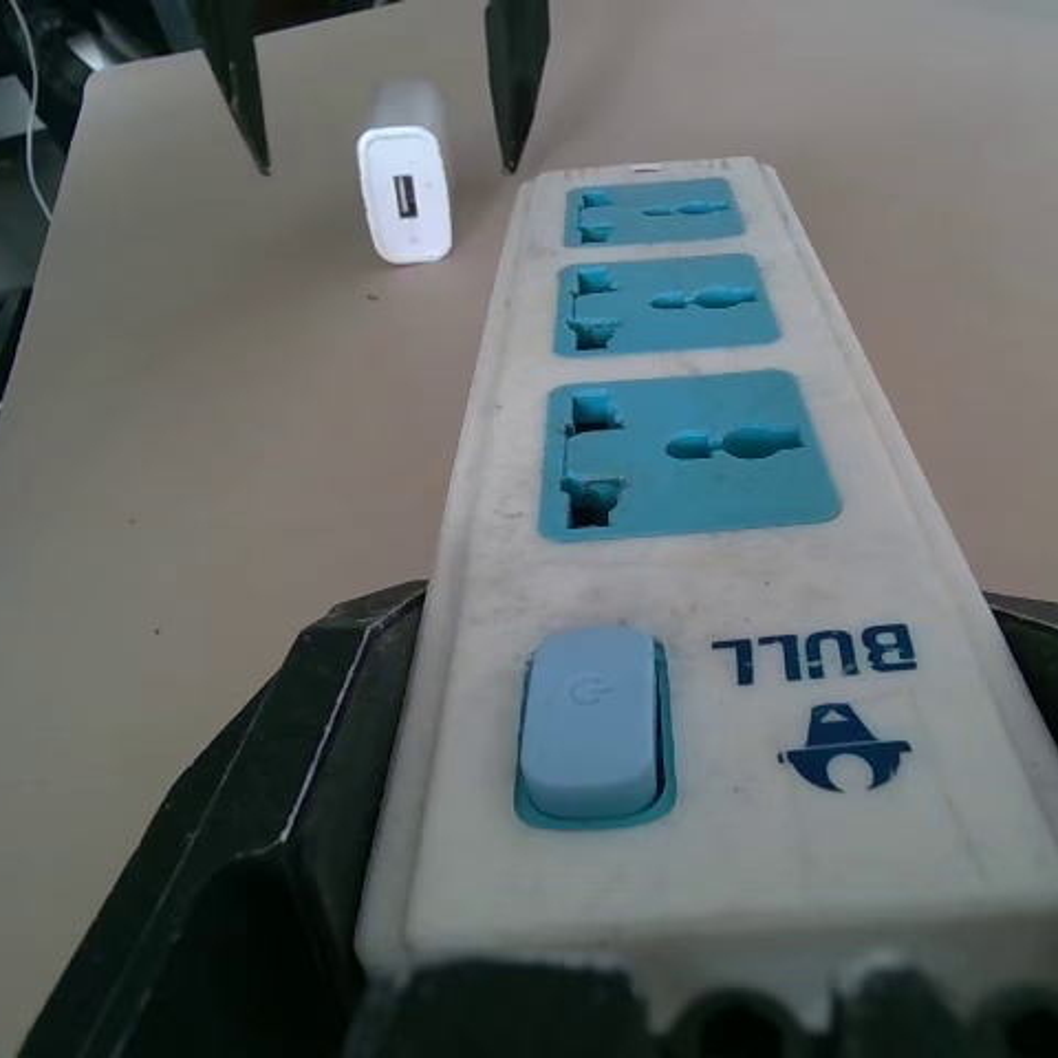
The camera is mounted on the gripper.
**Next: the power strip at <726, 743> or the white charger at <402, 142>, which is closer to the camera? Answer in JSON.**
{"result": "power strip"}

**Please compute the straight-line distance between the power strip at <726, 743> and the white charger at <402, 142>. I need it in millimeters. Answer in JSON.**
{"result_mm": 233}

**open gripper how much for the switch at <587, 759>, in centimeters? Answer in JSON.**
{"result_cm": 1.1}

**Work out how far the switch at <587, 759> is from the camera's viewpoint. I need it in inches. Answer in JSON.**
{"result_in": 2.6}

